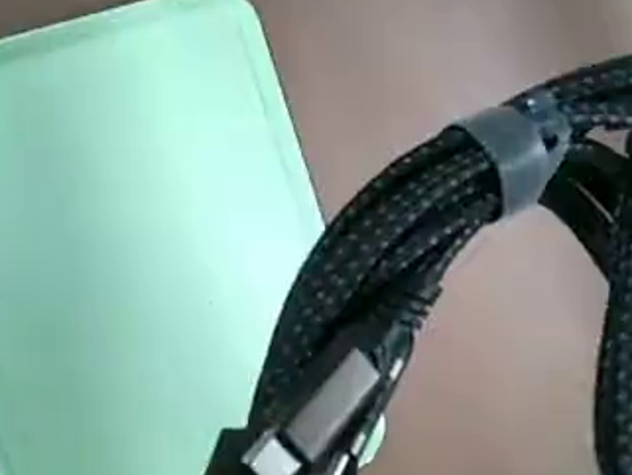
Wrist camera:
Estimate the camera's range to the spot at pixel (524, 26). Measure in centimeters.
63.9 cm or so.
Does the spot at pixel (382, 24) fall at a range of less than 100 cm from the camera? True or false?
true
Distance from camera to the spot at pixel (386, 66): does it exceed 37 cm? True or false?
true
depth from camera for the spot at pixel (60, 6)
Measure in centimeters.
Depth: 49.0 cm.
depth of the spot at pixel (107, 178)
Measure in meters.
I'd estimate 0.513 m.
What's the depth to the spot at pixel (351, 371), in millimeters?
That's 138 mm.
